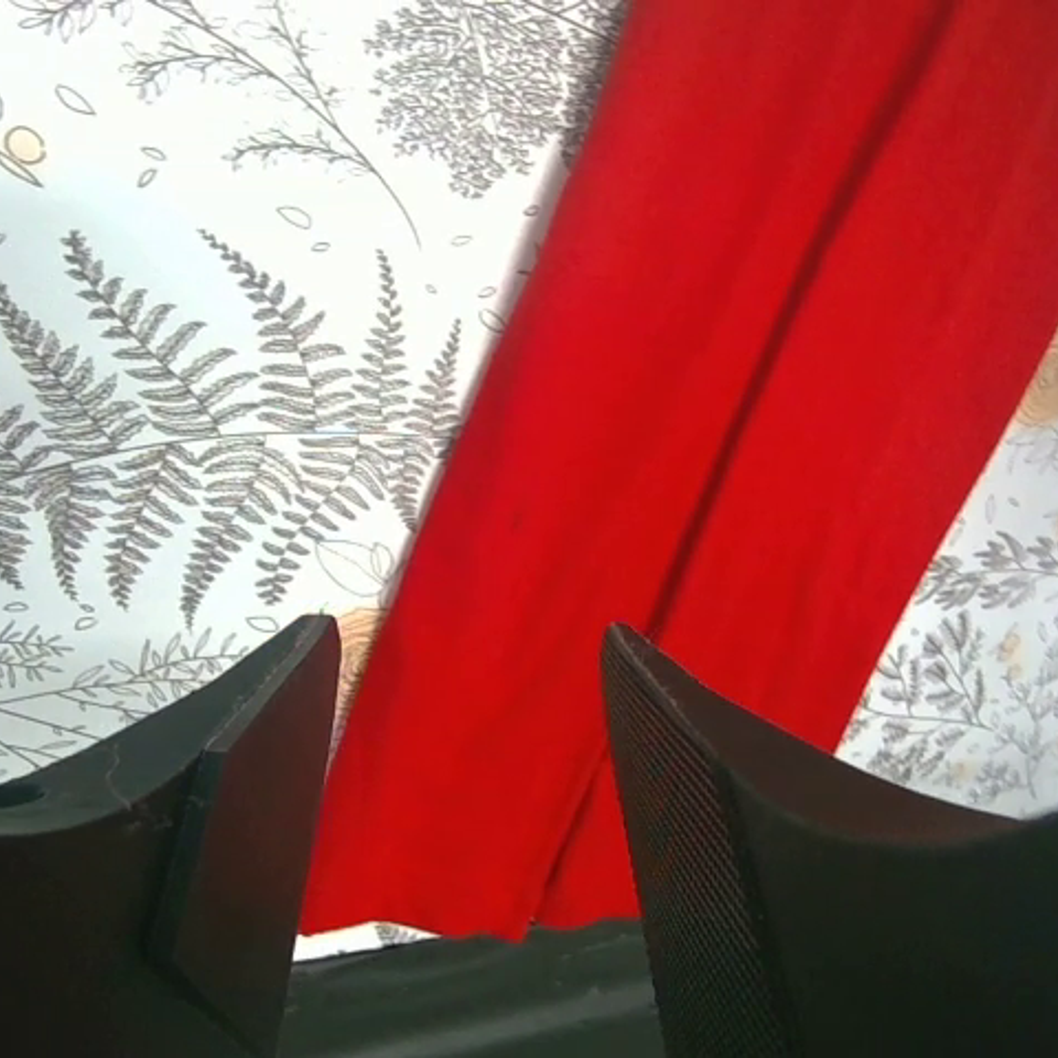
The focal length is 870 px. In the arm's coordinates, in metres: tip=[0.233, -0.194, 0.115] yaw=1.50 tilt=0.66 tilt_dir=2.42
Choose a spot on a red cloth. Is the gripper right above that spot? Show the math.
Red cloth: at (832, 210)
Going straight down, the gripper lands at: (309, 484)
Gap right in the picture ≈ 0.158 m
Gap up in the picture ≈ 0.070 m
Picture right, in the arm's axes = (cos(yaw), sin(yaw)) = (cos(1.50), sin(1.50)) = (0.071, 0.997)
Picture up, in the arm's axes = (-sin(yaw), cos(yaw)) = (-0.997, 0.071)
Move = gap right * picture right + gap up * picture up = 0.158 * (0.071, 0.997) + 0.070 * (-0.997, 0.071) = (-0.059, 0.162) m
Goal = tip + move = (0.233, -0.194) + (-0.059, 0.162) = (0.174, -0.032) m
Length of the move = sqrt((-0.059)^2 + 0.162^2) = 0.172 m
Lined up (within 0.02 m)? 0.172 >= 0.02, so no
